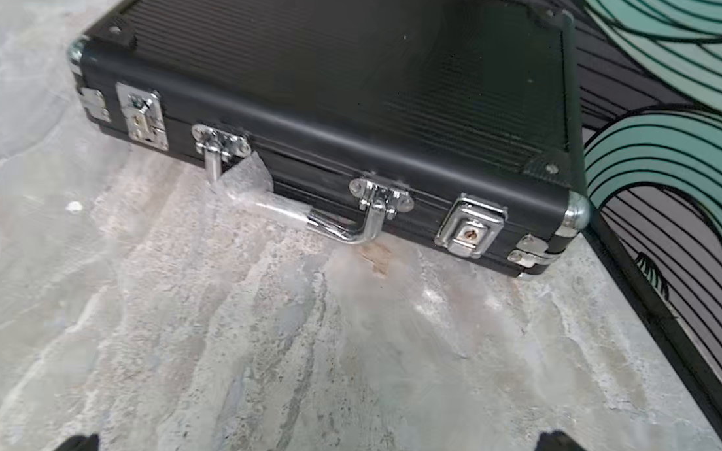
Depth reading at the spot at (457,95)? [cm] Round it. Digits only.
27
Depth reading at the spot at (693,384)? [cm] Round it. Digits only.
27
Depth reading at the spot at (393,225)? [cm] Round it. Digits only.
26
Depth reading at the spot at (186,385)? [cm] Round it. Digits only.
20
